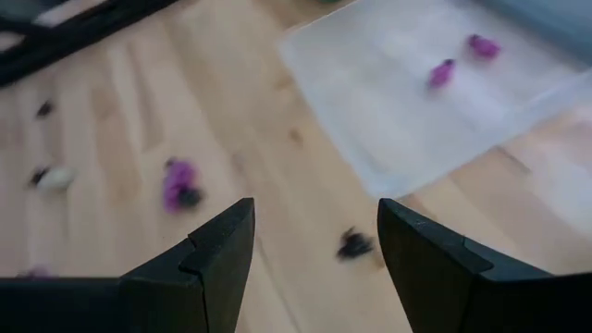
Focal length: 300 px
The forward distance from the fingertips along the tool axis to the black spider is 11.7 cm.
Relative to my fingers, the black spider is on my right.
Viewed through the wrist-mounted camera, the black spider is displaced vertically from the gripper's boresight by 9.3 cm down.
